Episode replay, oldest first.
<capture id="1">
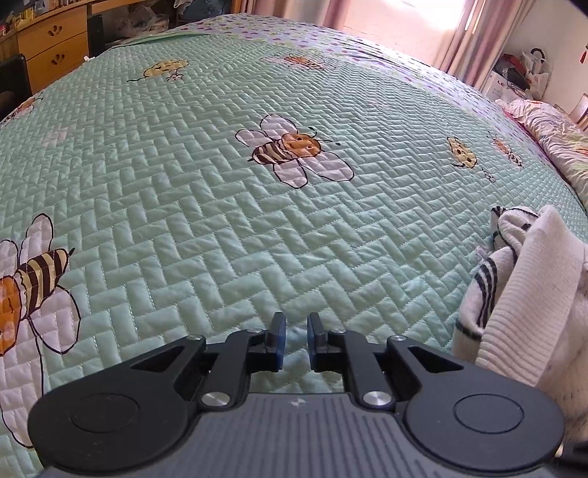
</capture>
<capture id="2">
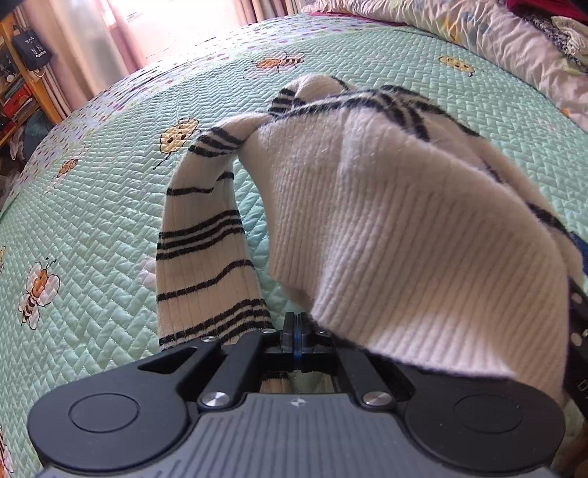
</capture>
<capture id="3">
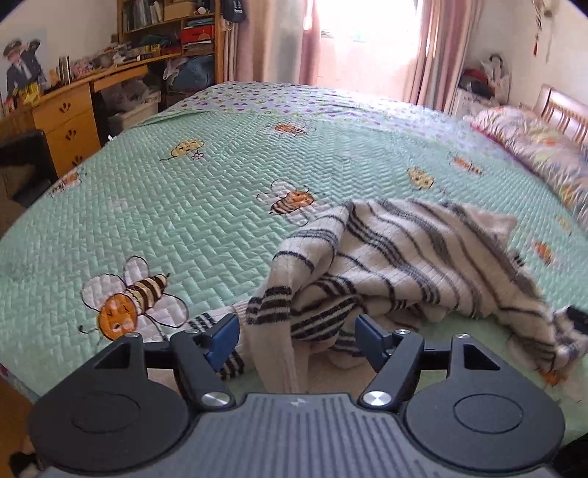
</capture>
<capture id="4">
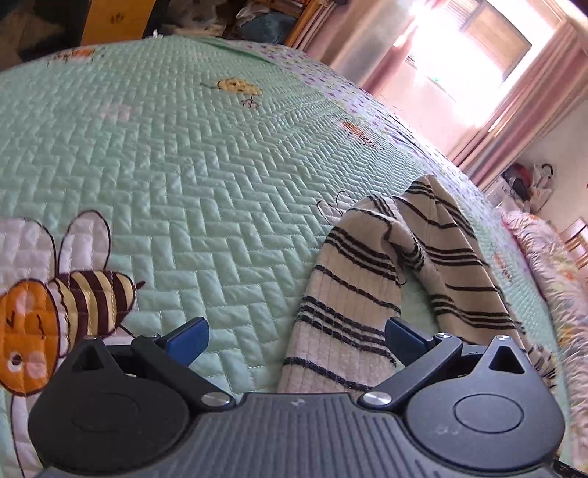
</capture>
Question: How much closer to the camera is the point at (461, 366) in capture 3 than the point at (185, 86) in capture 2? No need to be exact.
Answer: 20 in

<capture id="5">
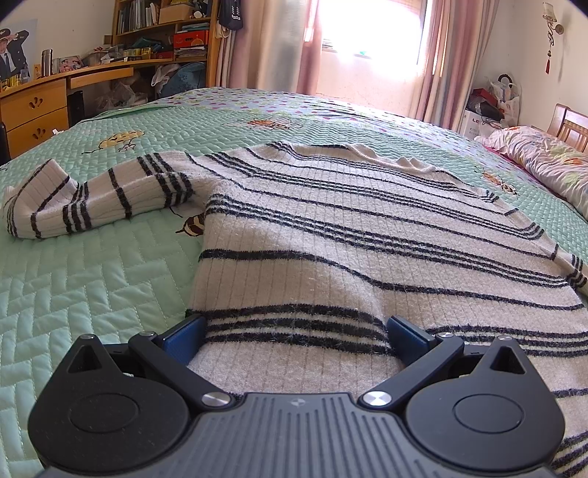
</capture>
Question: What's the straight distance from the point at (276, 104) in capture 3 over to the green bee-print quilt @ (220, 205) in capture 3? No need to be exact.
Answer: approximately 31 in

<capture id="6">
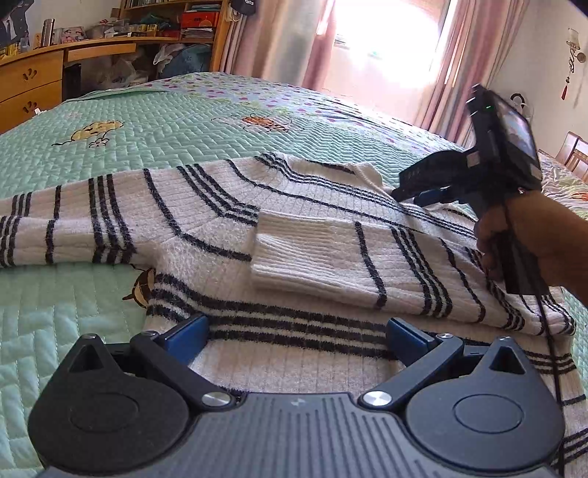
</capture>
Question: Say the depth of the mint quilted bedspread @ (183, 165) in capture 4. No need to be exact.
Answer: approximately 10 in

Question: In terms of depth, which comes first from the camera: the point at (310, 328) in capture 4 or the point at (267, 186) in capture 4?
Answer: the point at (310, 328) in capture 4

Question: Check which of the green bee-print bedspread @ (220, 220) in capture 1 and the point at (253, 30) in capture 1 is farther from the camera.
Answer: the point at (253, 30) in capture 1

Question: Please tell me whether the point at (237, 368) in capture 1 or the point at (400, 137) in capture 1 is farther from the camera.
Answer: the point at (400, 137) in capture 1

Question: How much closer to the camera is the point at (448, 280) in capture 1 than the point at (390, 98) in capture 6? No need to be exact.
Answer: 67 in

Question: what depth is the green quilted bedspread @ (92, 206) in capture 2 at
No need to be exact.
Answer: approximately 13 in

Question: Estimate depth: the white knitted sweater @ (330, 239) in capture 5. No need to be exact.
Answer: approximately 7 in

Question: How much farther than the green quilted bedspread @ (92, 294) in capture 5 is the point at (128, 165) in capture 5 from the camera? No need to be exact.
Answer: approximately 4 in

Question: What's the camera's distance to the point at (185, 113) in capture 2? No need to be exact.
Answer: approximately 18 in

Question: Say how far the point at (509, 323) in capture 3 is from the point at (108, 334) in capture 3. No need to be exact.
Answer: approximately 20 in

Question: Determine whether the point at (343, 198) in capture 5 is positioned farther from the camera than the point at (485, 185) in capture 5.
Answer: nope

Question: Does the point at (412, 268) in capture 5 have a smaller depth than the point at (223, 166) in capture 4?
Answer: yep

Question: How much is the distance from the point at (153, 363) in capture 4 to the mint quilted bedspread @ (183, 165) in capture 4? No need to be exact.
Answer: approximately 9 in

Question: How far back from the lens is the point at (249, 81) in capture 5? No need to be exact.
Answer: approximately 72 in

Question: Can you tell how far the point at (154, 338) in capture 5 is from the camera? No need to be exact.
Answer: approximately 4 in

